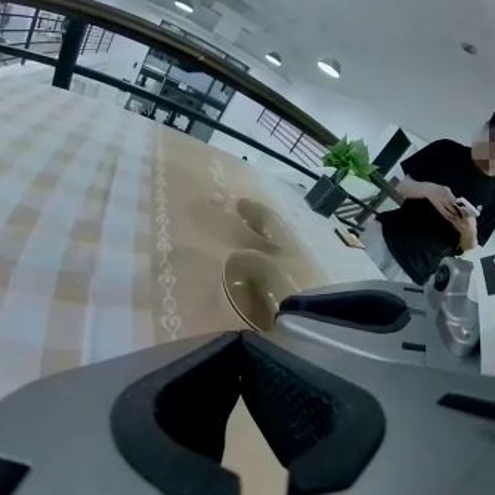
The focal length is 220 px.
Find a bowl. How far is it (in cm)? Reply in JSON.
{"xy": [257, 282], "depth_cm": 28.3}
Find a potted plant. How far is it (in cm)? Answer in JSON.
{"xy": [349, 155], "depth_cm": 60.4}
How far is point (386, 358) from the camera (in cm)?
9.7
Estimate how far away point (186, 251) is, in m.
0.287
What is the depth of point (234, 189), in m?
0.526
